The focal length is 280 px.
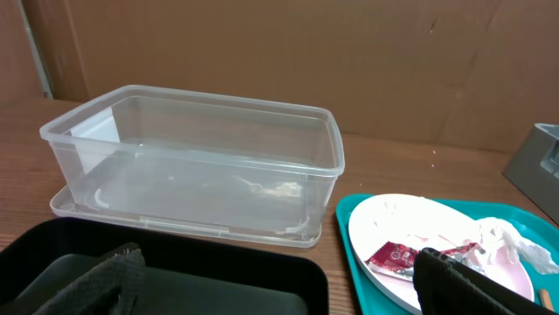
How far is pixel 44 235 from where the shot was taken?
10.12 inches

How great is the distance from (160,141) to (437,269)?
0.46 m

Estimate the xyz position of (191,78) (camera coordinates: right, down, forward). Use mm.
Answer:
(-185, -166, 588)

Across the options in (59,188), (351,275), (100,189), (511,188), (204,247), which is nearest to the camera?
(204,247)

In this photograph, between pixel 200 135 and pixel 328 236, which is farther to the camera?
pixel 200 135

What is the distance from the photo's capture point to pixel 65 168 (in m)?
0.30

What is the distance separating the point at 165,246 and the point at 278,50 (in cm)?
42.0

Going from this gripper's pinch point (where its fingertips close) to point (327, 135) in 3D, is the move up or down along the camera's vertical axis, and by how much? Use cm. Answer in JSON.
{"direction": "up", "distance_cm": 6.5}

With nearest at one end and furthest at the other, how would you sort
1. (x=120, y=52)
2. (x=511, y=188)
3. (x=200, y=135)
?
(x=200, y=135) → (x=511, y=188) → (x=120, y=52)

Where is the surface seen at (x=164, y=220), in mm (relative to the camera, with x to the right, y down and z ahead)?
(-136, 73, 333)

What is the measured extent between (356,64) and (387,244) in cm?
38.7

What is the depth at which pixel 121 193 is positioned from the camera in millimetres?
328

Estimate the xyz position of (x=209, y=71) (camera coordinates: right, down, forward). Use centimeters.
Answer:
(-14.6, -17.8, 57.8)

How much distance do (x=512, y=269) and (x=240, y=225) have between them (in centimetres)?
30.1

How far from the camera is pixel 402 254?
0.900 feet

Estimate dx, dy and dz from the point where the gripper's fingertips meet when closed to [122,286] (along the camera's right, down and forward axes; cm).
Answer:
(-4.5, 0.4, -1.3)

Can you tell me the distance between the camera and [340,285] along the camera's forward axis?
287mm

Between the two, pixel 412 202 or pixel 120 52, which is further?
pixel 120 52

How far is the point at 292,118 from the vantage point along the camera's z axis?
427mm

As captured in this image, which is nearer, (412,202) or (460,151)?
(412,202)

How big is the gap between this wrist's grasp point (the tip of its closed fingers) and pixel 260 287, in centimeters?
20.1

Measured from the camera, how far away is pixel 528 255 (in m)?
0.30

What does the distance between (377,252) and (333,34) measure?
40.9cm

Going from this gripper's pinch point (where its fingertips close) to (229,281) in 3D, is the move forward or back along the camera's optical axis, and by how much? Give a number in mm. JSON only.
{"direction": "forward", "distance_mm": 180}

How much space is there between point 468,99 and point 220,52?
20.12 inches

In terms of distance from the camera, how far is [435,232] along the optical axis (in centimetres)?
36.0

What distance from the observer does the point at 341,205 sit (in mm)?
375
